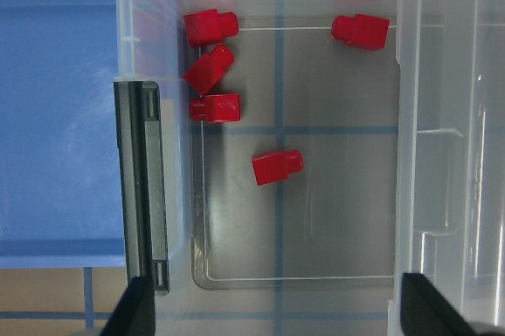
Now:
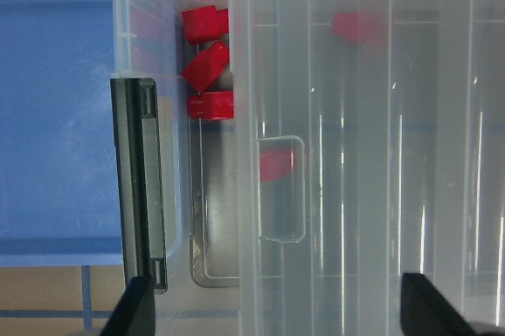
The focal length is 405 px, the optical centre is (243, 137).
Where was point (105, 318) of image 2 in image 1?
[106, 319]
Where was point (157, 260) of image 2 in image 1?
[160, 262]
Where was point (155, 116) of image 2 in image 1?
[157, 119]
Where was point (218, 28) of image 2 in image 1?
[220, 31]
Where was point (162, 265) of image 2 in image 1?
[165, 267]
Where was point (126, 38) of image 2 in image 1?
[129, 42]
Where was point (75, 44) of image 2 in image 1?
[78, 47]
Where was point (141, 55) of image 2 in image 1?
[144, 58]
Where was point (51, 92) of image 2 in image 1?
[54, 95]
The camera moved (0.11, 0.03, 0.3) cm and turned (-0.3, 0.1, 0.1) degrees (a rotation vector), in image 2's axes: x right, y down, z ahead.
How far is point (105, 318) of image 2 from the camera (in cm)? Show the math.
Same point in image 1: (106, 319)
Lens distortion: small
Corrected for the turn = (106, 319) rotated by (0.3, -0.1, -0.1) degrees = (106, 317)
Parallax in x = 106 - 105 = 1 px, too small to triangulate
Estimated depth ≈ 50.7 cm
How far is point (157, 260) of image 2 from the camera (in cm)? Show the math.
Same point in image 1: (160, 262)
Lens distortion: small
Corrected for the turn = (160, 262) rotated by (0.3, -0.1, -0.1) degrees = (160, 260)
Parallax in x = 160 - 157 = 3 px, too small to triangulate
Estimated depth ≈ 32.2 cm
